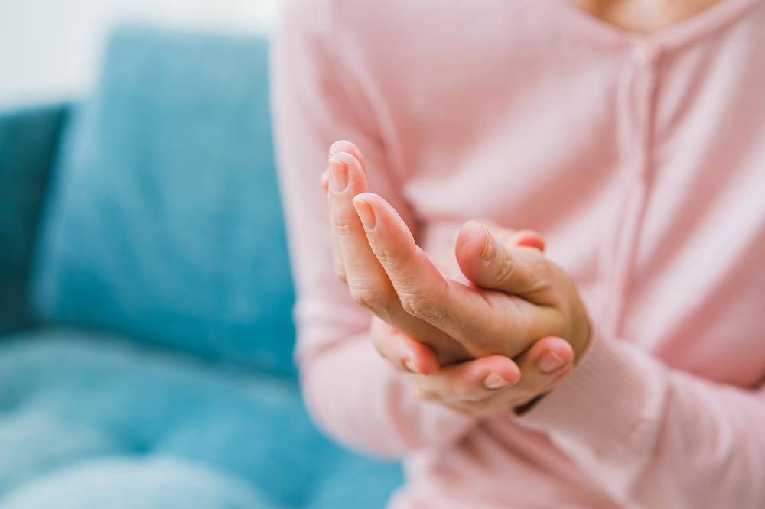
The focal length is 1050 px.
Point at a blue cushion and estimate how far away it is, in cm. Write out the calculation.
Location: (174, 202)
Endpoints: (164, 31), (180, 346)
Apparent span = sqrt((180 - 164)**2 + (346 - 31)**2) = 315 px
Actual span ~ 43.0 cm
Depth = focal length * actual span / apparent span = 1050 * 43.0 / 315 = 143.3 cm
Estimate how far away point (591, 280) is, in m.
0.843
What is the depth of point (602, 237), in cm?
81.6
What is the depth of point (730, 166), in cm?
78.5
